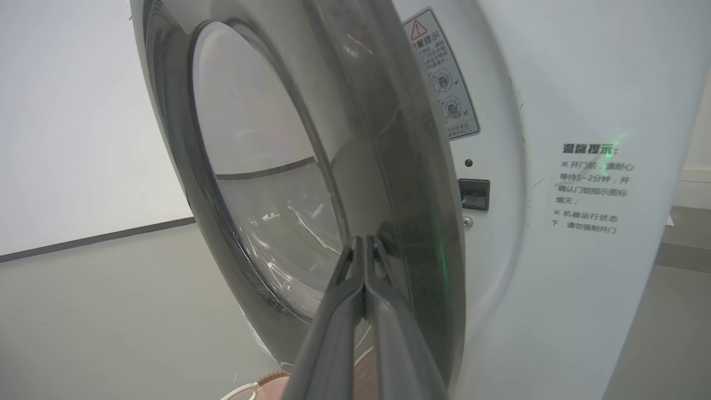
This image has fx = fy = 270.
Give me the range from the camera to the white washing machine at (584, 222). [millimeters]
~124 mm
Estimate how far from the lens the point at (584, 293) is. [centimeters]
~13.4 cm
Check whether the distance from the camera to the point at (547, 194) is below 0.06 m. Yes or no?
No
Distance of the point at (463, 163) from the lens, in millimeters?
~168 mm
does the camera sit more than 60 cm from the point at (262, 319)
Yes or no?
No
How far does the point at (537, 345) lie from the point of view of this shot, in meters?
~0.163 m
